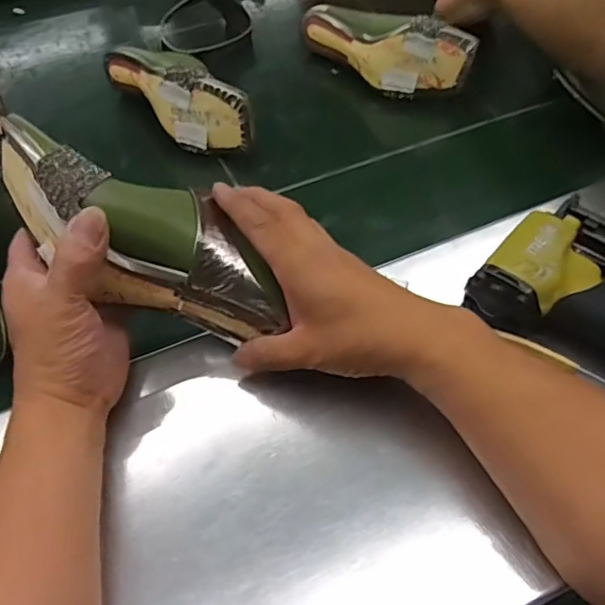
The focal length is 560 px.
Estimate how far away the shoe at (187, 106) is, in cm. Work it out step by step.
Edges: (110, 50), (249, 147)
Actual size across the line of sight ≈ 18.1 cm
Size in the image = √((249 − 110)² + (147 − 50)²) = 169 px
Distance from the camera = focal length × actual size / size in the image = 560 × 18.1 / 169 = 60.0 cm
